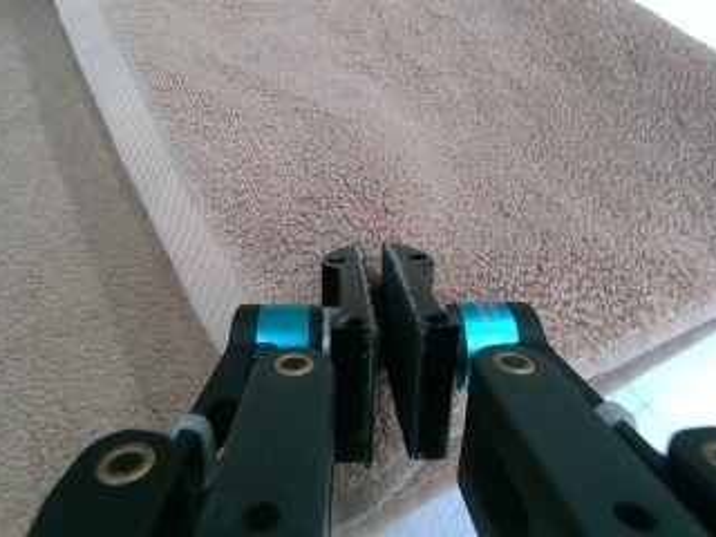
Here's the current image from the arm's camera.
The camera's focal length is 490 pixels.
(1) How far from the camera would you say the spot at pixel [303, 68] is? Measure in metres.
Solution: 0.208
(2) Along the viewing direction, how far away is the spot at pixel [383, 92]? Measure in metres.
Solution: 0.202
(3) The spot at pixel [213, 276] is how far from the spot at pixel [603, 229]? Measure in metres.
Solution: 0.131
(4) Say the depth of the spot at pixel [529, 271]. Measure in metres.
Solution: 0.158
